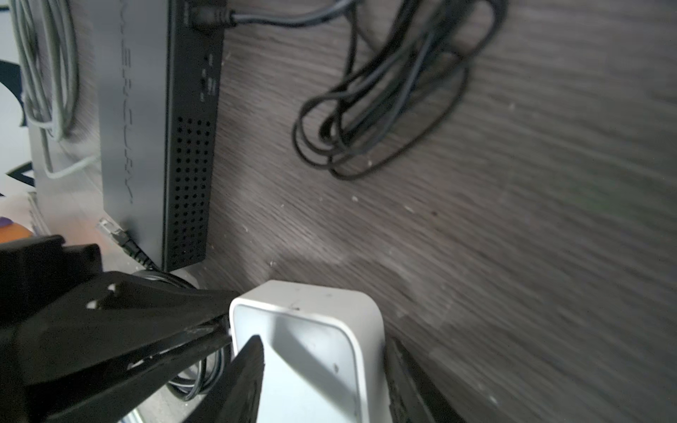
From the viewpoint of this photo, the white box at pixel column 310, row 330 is 8.7 cm away.
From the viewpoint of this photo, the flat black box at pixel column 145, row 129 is 13.4 cm away.
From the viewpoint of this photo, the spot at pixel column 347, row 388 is 8.2 cm away.
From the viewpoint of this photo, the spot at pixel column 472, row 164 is 7.2 cm away.
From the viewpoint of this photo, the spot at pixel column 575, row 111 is 5.9 cm away.
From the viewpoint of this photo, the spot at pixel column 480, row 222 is 7.3 cm away.
